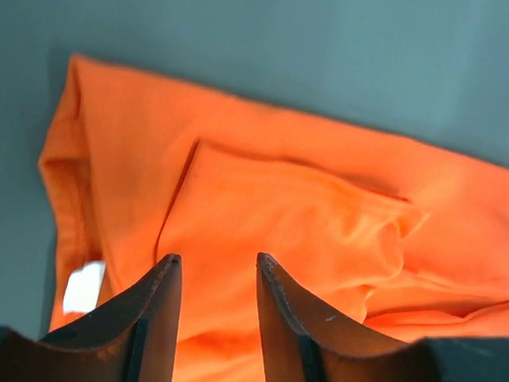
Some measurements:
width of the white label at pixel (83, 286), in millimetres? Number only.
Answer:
15
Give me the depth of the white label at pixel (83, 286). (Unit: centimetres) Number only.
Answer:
17.5
